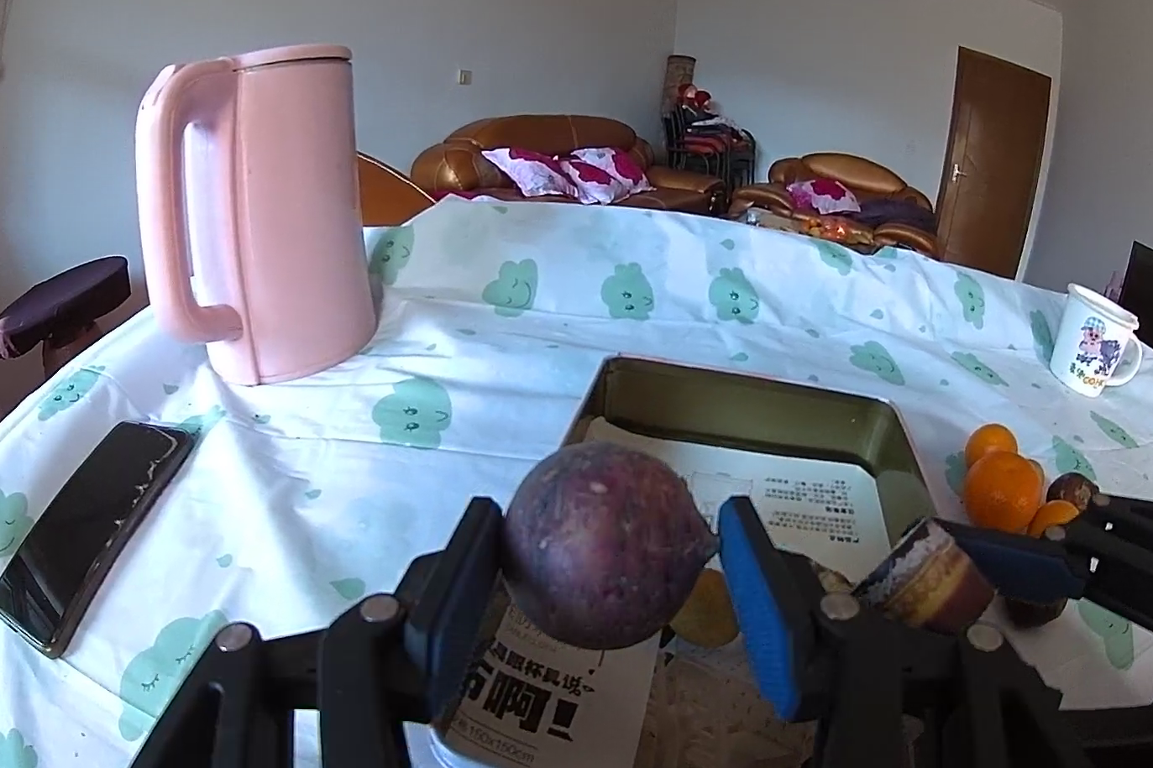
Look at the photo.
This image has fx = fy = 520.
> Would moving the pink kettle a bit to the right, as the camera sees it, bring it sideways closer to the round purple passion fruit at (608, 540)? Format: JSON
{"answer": "yes"}
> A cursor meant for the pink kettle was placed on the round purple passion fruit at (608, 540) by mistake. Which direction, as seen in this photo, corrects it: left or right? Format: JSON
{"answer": "left"}
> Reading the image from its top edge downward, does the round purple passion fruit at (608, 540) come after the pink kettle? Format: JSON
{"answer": "yes"}
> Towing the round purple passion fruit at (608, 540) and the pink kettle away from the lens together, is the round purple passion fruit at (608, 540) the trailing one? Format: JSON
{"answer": "yes"}
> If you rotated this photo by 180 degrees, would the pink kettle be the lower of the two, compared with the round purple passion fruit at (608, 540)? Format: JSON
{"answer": "yes"}
